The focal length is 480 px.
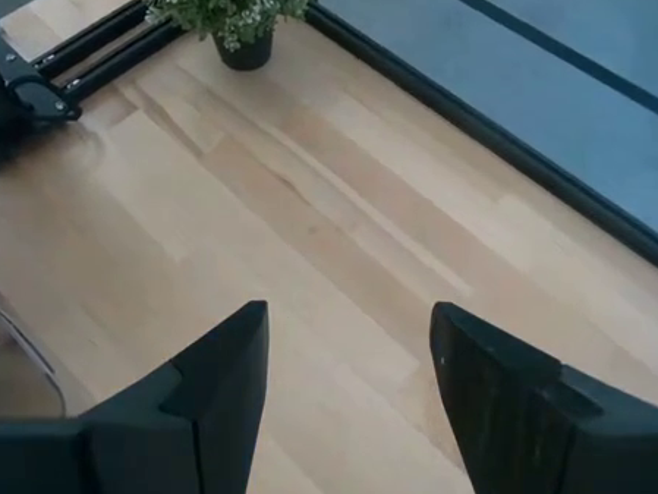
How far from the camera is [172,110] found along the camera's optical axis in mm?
559

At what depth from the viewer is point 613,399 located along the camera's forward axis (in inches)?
2.56

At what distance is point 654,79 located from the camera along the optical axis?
1721mm

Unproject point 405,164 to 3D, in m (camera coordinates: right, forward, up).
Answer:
(0.084, 0.533, 0.092)

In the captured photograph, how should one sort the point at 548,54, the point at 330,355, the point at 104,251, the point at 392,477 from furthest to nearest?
the point at 548,54
the point at 104,251
the point at 330,355
the point at 392,477

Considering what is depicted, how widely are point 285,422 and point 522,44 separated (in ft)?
5.95

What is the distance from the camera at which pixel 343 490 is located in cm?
39.6

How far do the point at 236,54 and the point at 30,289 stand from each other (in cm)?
34.9

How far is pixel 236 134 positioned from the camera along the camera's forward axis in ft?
1.79

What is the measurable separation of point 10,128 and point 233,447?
0.58 m

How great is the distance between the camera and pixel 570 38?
5.916 feet

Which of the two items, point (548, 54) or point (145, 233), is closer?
point (145, 233)

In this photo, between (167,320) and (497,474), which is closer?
(497,474)

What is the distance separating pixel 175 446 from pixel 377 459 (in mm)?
396

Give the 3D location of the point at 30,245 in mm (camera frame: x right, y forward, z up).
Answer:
(-314, 482, 2)

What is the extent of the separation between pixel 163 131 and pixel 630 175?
1.54 meters

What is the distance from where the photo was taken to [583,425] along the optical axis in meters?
0.06

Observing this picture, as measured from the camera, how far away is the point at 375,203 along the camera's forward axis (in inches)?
20.15

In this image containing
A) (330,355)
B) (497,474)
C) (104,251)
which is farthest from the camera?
(104,251)

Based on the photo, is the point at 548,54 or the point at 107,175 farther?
the point at 548,54

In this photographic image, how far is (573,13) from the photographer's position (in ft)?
6.10

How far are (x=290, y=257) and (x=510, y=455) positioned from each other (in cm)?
41.6

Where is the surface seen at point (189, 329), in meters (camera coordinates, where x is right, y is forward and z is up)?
(-0.134, 0.450, -0.079)
